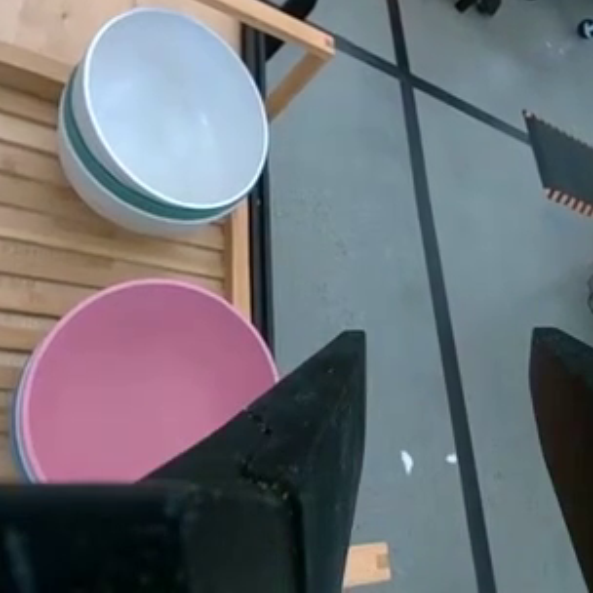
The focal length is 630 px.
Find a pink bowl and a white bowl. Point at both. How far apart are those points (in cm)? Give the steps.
Pink bowl: at (151, 365), depth ~ 39.2 cm
White bowl: at (168, 106), depth ~ 47.0 cm
Difference in the image plane ~ 18.0 cm
Depth difference = 47.0 - 39.2 = 7.8 cm
Distance = sqrt(difference in the image plane**2 + depth difference**2) = sqrt(18.0**2 + 7.8**2) = 19.6 cm
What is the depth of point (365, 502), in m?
1.55
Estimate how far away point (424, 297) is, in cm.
198.6
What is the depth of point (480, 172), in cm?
241.9
